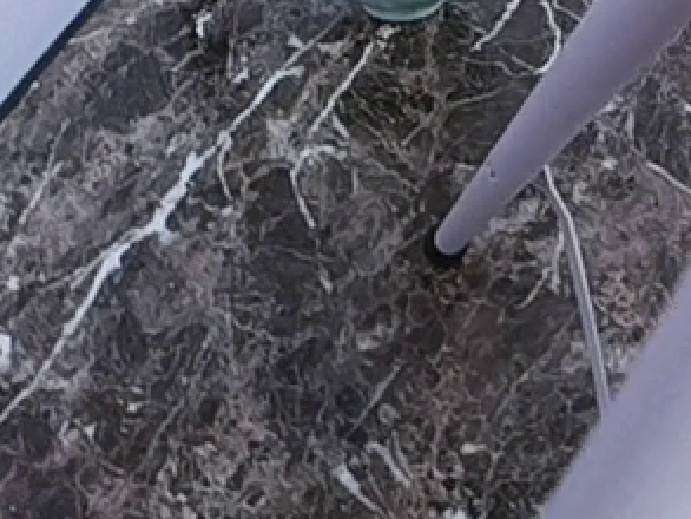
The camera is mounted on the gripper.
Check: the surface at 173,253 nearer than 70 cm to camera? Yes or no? Yes
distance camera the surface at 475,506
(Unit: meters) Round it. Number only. 0.29
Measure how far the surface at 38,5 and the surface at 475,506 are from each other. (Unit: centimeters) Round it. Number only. 45
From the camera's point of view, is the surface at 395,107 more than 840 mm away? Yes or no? No
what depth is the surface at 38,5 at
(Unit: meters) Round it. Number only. 0.53
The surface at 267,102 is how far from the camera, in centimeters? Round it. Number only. 45
